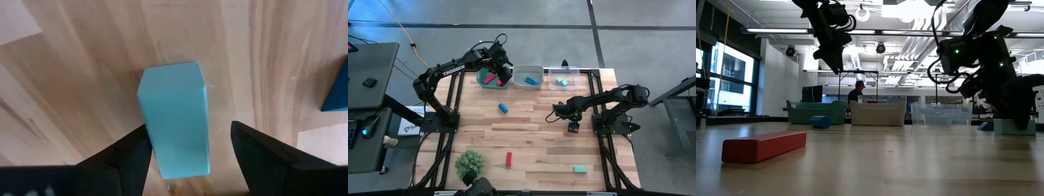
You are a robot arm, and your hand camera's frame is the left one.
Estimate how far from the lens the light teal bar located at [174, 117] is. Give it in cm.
8.2 cm
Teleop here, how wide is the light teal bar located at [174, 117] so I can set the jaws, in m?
0.030 m
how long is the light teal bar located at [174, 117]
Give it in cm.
6.6 cm
